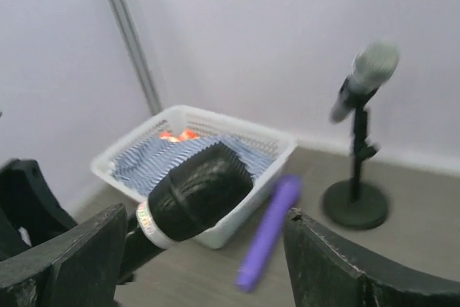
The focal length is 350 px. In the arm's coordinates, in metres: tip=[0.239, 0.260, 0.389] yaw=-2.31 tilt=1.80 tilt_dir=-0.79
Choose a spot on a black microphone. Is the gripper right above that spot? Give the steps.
Black microphone: at (201, 190)
Going straight down, the gripper lands: below the image
Gap right in the image ≈ -0.008 m
Gap up in the image ≈ 0.050 m
Image right, in the arm's axes = (cos(yaw), sin(yaw)) = (cos(-2.31), sin(-2.31)) = (-0.674, -0.739)
Image up, in the arm's axes = (-sin(yaw), cos(yaw)) = (0.739, -0.674)
Move = gap right * image right + gap up * image up = -0.008 * (-0.674, -0.739) + 0.050 * (0.739, -0.674) = (0.042, -0.028) m
Target = tip + move = (0.239, 0.260) + (0.042, -0.028) = (0.281, 0.232) m
Length of the move = sqrt(0.042^2 + (-0.028)^2) = 0.050 m
Lined up (within 0.02 m)? 0.050 >= 0.02, so no
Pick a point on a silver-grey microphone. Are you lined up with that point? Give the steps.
Silver-grey microphone: at (376, 61)
Going straight down, the gripper lands: below the image
Gap right in the image ≈ 0.182 m
Gap up in the image ≈ 0.278 m
Image right, in the arm's axes = (cos(yaw), sin(yaw)) = (cos(-2.31), sin(-2.31)) = (-0.674, -0.739)
Image up, in the arm's axes = (-sin(yaw), cos(yaw)) = (0.739, -0.674)
Move = gap right * image right + gap up * image up = 0.182 * (-0.674, -0.739) + 0.278 * (0.739, -0.674) = (0.083, -0.322) m
Target = tip + move = (0.239, 0.260) + (0.083, -0.322) = (0.322, -0.062) m
Length of the move = sqrt(0.083^2 + (-0.322)^2) = 0.333 m
Lined up (within 0.02 m)? 0.333 >= 0.02, so no
